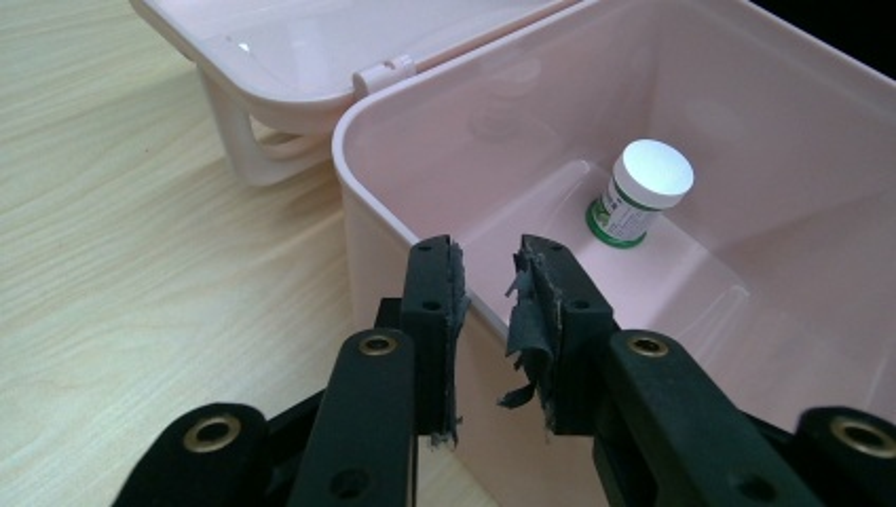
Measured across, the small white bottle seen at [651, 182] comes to 1.3 inches.
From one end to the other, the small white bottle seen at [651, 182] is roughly 2.5 inches.
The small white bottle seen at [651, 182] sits 9.5 inches from the camera.
